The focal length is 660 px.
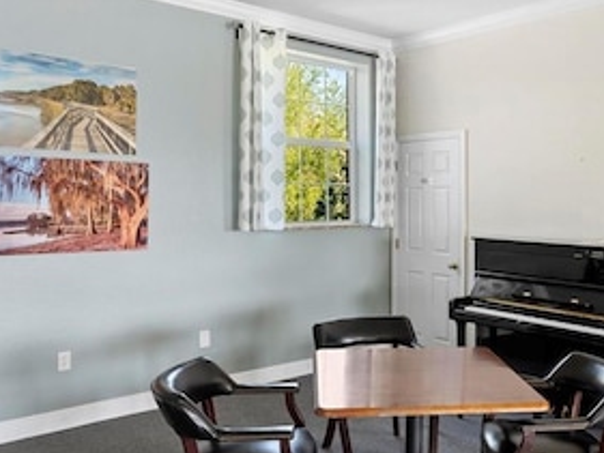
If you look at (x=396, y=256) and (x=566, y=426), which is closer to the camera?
(x=566, y=426)

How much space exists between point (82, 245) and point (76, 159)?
0.54 metres

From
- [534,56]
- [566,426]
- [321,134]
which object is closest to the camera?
[566,426]

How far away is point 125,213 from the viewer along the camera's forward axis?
4623 mm

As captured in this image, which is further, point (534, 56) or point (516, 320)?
point (534, 56)

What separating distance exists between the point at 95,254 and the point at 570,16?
3621 mm

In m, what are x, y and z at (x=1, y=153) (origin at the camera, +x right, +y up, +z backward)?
(-1.70, 0.43, -4.18)

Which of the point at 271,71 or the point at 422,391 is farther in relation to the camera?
the point at 271,71

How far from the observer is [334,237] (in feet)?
18.6

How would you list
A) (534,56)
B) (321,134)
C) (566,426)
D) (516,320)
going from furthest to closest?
(321,134)
(534,56)
(516,320)
(566,426)

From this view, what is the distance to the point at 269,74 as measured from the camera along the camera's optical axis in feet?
16.7

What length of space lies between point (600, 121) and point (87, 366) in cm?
379

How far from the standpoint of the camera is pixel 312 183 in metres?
5.68

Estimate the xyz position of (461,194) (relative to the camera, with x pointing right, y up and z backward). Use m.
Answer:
(1.35, 0.27, -5.39)

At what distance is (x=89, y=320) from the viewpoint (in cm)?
454

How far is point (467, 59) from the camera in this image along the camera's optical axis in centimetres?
531

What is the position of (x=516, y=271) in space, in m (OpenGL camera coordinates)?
(1.51, -0.32, -4.43)

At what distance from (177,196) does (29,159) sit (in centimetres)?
97

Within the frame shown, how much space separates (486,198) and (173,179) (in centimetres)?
240

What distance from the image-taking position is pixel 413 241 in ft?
19.2

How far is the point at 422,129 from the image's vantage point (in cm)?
577

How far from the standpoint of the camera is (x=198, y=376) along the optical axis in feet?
9.59

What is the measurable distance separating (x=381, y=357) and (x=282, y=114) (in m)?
2.63
